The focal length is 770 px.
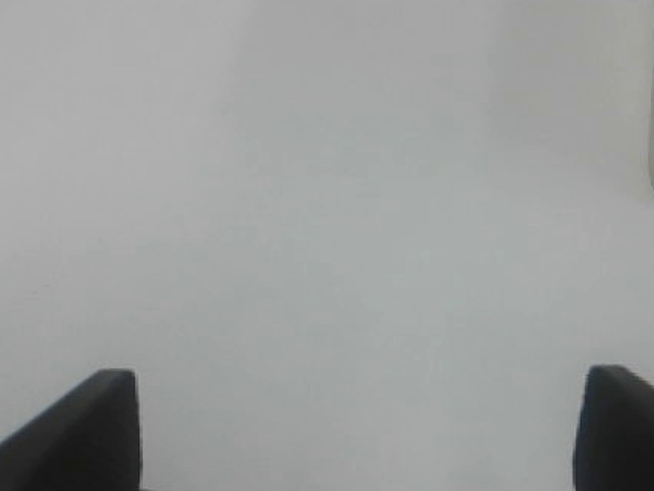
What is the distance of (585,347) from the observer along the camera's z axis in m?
0.35

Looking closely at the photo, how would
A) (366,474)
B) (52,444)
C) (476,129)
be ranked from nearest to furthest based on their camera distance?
(52,444)
(366,474)
(476,129)

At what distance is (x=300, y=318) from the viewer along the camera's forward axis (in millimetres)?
368

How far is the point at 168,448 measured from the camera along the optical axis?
0.34 m

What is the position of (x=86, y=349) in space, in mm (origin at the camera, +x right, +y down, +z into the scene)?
(-112, 48, 365)

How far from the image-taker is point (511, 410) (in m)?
0.34

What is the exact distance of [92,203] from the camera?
16.01 inches

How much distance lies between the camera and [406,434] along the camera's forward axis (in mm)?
338

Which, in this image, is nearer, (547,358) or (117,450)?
(117,450)

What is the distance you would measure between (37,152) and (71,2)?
0.12m

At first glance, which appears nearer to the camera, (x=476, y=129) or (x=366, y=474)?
(x=366, y=474)

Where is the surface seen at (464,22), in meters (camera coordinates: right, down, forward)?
(0.084, -0.136, 0.461)

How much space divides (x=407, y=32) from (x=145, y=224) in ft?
0.64

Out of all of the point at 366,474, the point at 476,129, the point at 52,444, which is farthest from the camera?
the point at 476,129

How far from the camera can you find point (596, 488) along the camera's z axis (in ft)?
0.37

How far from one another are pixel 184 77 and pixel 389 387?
221 mm

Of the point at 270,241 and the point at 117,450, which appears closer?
the point at 117,450

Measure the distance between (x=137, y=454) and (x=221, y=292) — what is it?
259mm

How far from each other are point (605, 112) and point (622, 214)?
6.7cm

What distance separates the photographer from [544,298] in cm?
36.7

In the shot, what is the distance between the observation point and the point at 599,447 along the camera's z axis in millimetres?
110

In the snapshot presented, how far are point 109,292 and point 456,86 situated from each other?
22.0 cm

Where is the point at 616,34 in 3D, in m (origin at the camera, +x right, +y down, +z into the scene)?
(0.173, -0.126, 0.451)
